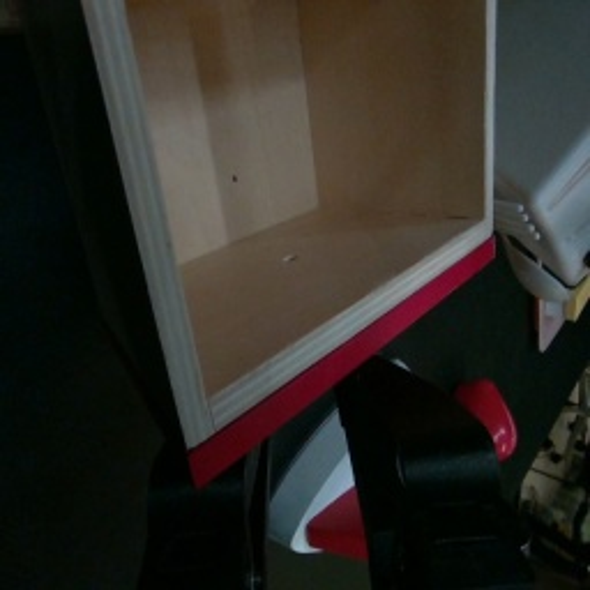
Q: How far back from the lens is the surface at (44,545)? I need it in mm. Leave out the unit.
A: 123
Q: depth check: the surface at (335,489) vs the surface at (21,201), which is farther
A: surface at (335,489)
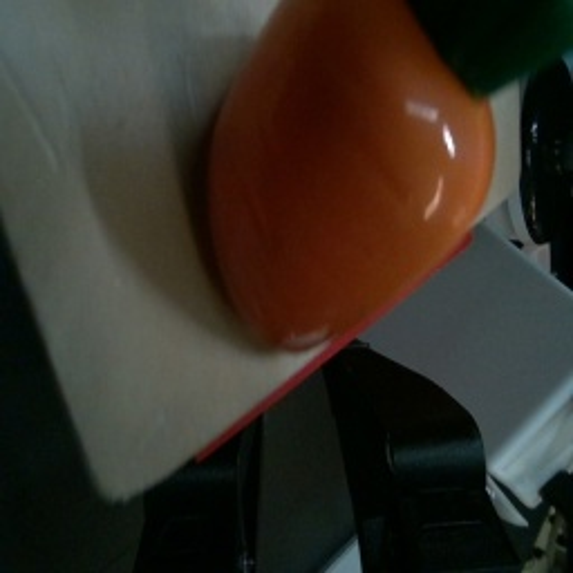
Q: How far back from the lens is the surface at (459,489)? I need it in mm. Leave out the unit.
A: 71
